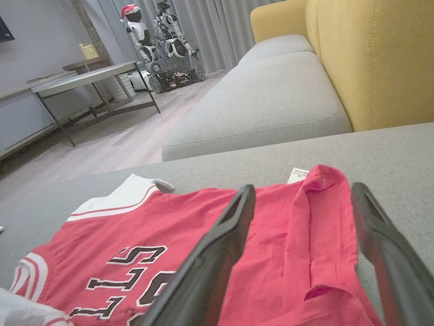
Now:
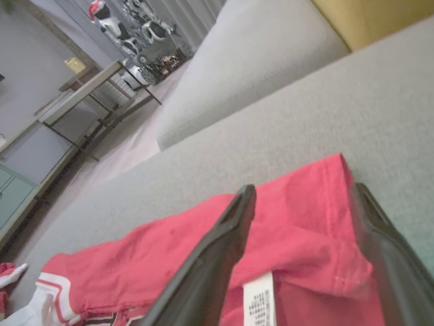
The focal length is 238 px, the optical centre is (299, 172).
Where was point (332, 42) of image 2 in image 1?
[340, 117]
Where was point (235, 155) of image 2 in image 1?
[254, 184]
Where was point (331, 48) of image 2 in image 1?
[339, 121]
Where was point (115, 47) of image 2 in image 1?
[133, 48]
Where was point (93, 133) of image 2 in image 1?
[78, 118]
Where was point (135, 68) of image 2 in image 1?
[145, 73]
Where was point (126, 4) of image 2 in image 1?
[160, 17]
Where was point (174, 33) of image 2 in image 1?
[193, 55]
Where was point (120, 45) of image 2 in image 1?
[139, 48]
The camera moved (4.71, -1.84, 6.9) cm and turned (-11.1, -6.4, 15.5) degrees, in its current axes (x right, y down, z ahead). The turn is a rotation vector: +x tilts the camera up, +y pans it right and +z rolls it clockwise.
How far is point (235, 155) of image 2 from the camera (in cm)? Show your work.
In image 1: (254, 184)
Lens distortion: small
Without the rotation = (254, 184) rotated by (11.1, 6.4, -15.5) degrees = (279, 146)
Disparity in x = 279 - 235 = 44 px
Pixels from centre = 279 - 299 = -20 px
Depth = (focal length * move right - pixels from centre * move ahead) / disparity = (238 * 4.71 - (-20) * 6.9) / 44 = (1120.98 - (-138)) / 44 = 1258.98 / 44 = 28.6 cm
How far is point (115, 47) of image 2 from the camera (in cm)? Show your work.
In image 1: (133, 48)
Lens distortion: too large to triangulate
Depth: about 320.8 cm
